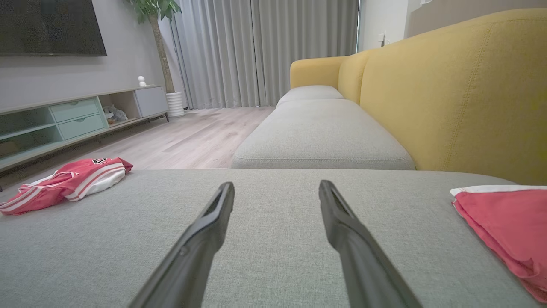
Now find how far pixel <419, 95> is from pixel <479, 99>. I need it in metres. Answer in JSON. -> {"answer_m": 0.19}
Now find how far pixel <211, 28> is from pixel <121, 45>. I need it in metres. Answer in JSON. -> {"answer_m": 1.40}
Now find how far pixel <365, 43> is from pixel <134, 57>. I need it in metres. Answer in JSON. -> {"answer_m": 2.99}
